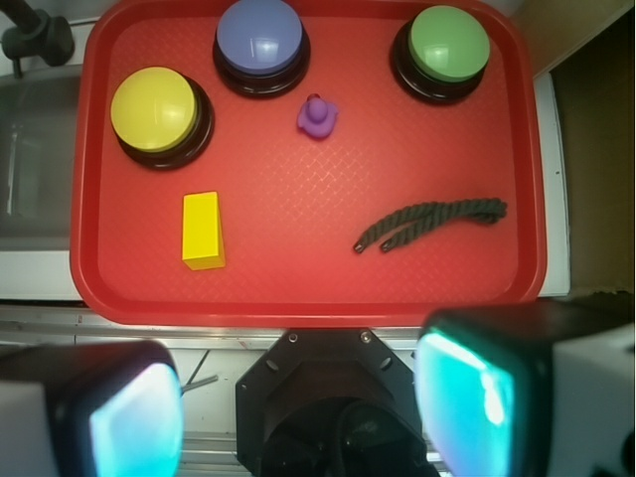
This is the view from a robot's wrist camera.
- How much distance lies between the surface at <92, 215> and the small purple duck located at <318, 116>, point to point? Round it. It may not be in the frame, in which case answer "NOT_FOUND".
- The distance is about 21 centimetres.
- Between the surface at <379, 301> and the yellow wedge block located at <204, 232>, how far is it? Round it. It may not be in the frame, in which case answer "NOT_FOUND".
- Roughly 16 centimetres.
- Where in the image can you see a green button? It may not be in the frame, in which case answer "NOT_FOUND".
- <449, 45>
